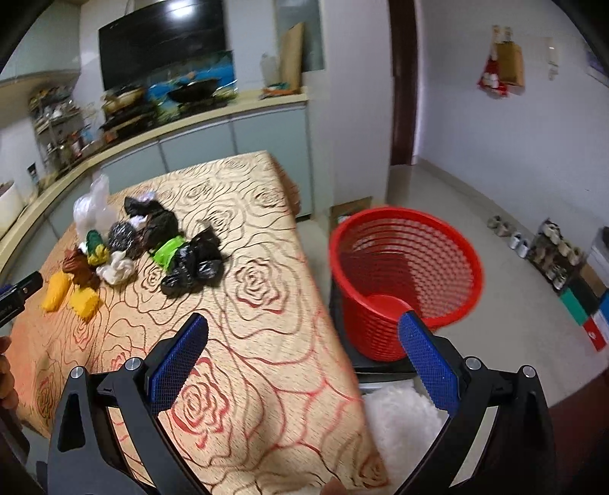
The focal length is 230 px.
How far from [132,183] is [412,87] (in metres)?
2.33

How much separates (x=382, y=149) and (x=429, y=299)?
87.6cm

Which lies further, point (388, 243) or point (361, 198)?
point (361, 198)

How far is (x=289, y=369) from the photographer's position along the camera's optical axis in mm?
172

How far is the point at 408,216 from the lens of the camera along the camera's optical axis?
335mm

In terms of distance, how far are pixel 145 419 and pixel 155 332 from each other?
198 millimetres

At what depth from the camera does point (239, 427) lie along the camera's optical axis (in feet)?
0.44

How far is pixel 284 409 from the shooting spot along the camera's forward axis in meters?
0.15

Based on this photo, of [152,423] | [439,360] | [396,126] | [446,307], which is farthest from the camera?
[396,126]

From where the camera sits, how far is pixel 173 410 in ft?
0.46

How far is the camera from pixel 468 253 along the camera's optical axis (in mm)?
264

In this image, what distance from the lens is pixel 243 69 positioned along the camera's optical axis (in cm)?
118.1

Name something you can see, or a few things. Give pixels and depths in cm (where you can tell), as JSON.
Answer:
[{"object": "red mesh basket", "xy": [404, 274]}, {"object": "rose-patterned table", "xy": [267, 236], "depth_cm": 30.4}]

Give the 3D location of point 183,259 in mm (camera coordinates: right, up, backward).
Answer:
(-129, -11, -233)

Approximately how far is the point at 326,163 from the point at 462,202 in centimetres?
128.9

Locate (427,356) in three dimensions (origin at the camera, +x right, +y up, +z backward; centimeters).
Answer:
(5.0, -4.2, -7.7)

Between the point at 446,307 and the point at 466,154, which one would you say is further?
the point at 466,154

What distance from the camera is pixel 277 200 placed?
0.37 m
